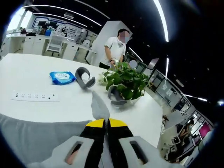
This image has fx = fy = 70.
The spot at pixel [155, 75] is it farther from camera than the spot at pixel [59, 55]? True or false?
True.
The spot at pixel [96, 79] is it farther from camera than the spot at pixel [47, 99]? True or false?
True.
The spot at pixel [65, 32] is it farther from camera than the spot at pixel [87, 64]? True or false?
True.
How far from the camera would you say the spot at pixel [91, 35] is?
4.64 m.
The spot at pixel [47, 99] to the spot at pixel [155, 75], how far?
6.75 m.
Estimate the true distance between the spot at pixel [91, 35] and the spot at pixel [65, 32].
2.07 m.
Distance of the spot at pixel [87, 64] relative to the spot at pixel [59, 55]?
1.88 m.
